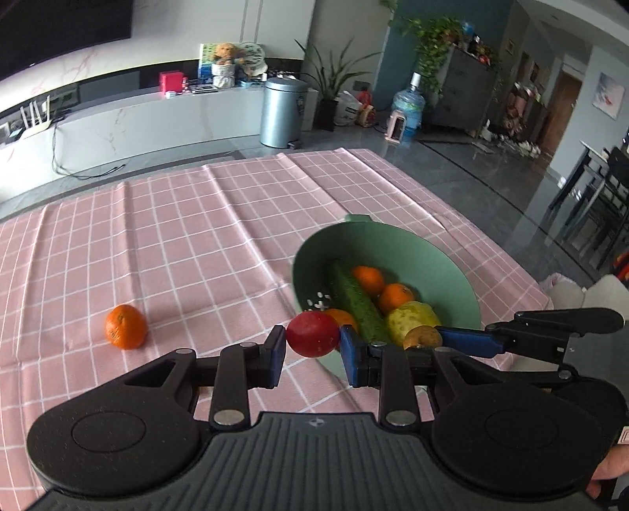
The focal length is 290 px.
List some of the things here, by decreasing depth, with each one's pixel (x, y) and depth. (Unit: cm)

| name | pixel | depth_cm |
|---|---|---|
| blue water jug | [409, 101] | 209.8 |
| potted plant | [434, 37] | 190.5 |
| potted plant | [329, 80] | 181.7 |
| metal trash can | [284, 102] | 143.7 |
| red box | [170, 81] | 130.5 |
| green bowl | [403, 256] | 35.4 |
| orange fruit | [371, 280] | 33.0 |
| orange fruit | [393, 296] | 32.8 |
| green cucumber | [348, 296] | 29.5 |
| orange fruit | [342, 318] | 26.1 |
| orange fruit | [126, 326] | 23.5 |
| brown round fruit | [424, 336] | 18.1 |

